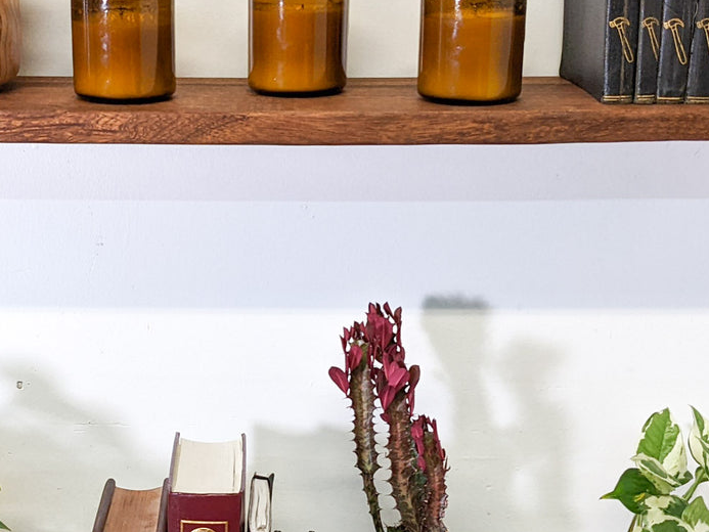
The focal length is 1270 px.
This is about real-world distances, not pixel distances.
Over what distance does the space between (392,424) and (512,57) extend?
0.31 meters

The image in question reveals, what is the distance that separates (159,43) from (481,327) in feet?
1.35

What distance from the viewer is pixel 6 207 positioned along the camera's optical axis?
1.13m

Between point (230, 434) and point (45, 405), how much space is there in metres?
0.18

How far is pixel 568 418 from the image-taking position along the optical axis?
1.22 meters

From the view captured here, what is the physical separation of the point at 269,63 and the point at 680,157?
0.40 m

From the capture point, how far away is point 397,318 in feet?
3.54

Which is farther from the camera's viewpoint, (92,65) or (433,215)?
(433,215)

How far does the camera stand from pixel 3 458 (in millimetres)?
1183

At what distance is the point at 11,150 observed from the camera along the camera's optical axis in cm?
112

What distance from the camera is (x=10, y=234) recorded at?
1.14 meters

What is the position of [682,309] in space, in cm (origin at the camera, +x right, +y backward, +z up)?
(30, -120, -4)

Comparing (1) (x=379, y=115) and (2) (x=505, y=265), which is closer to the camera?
(1) (x=379, y=115)

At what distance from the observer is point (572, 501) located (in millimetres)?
1228

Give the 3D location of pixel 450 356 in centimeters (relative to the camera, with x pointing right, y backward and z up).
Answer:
(9, -119, -8)

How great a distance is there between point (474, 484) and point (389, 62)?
1.32 feet

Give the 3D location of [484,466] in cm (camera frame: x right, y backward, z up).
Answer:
(12, -121, -19)

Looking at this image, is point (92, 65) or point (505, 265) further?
point (505, 265)

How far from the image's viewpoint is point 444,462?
1.07 metres

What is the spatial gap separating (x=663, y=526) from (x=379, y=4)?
500 millimetres

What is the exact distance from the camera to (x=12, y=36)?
3.32 ft
